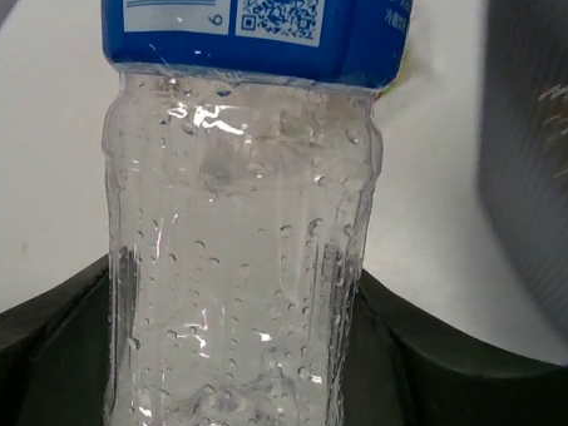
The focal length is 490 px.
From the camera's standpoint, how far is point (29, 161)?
55.9 centimetres

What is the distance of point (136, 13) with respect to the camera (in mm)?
82

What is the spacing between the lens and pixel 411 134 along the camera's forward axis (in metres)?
0.447

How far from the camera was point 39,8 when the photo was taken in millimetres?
649

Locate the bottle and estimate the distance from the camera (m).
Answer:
(237, 273), 0.091 m

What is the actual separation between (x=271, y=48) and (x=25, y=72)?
649 mm

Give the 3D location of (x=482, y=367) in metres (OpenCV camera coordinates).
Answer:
(0.026, 0.020, 0.066)

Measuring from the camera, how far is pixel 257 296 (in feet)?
0.302

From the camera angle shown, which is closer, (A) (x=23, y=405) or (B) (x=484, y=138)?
(A) (x=23, y=405)

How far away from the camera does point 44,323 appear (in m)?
0.084

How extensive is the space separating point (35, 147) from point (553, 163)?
1.782 feet

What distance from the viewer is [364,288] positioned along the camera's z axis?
0.369ft

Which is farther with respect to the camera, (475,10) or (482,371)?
(475,10)

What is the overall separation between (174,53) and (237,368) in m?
0.059

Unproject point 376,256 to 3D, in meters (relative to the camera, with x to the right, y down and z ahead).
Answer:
(0.077, 0.036, 0.419)

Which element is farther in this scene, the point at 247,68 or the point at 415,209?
the point at 415,209

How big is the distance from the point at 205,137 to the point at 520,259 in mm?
327

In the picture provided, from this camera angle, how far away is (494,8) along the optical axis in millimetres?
209
